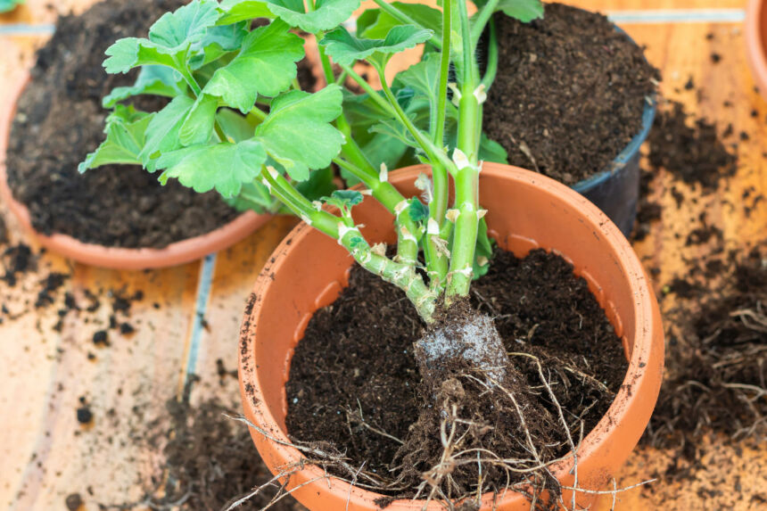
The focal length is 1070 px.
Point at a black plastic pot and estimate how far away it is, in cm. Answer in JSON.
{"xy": [621, 177], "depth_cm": 61.2}
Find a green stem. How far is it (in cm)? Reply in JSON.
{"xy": [356, 244], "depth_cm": 51.0}
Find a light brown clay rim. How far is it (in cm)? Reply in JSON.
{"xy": [603, 430], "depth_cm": 47.4}
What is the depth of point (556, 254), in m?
0.568
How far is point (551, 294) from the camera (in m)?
0.558
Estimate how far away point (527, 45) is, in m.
0.614
